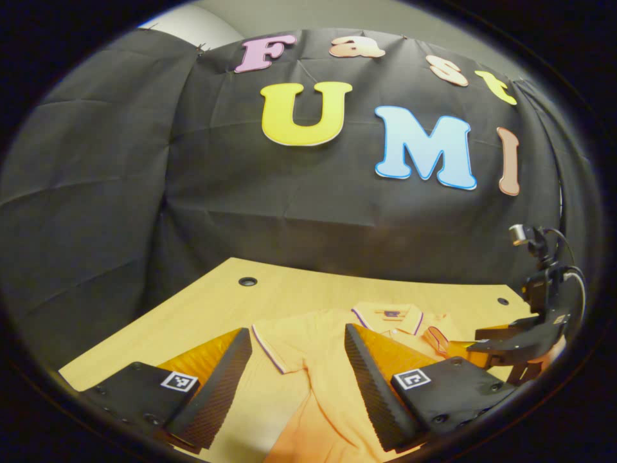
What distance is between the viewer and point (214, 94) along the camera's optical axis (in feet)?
2.07

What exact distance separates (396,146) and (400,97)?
0.25 m

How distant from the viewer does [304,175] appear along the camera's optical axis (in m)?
0.65

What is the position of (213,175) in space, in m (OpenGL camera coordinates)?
(-0.361, 0.247, -0.698)

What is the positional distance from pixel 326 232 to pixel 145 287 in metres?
0.86

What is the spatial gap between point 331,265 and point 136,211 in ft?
2.71

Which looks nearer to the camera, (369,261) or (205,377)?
(205,377)

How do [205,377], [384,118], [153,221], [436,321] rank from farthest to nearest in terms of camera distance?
[153,221] → [384,118] → [436,321] → [205,377]

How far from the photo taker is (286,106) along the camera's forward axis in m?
0.61

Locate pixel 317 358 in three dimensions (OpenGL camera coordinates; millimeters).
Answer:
(21, -264, -311)

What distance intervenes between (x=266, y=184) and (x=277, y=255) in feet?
0.94

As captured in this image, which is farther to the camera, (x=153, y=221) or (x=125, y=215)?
(x=153, y=221)

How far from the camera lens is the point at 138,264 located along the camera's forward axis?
25.63 inches

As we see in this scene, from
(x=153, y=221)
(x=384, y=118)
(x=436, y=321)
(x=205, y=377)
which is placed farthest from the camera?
(x=153, y=221)

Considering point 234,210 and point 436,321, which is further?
point 234,210

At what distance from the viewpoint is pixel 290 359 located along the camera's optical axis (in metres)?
0.30

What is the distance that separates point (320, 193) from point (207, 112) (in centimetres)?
62.9

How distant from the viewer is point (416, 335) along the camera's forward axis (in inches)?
14.26

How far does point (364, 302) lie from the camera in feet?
1.70

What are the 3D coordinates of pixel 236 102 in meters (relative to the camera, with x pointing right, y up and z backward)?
(-0.274, 0.587, -0.629)

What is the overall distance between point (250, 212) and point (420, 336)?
26.48 inches

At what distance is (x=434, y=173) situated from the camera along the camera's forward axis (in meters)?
0.58

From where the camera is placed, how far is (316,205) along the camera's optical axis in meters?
0.67
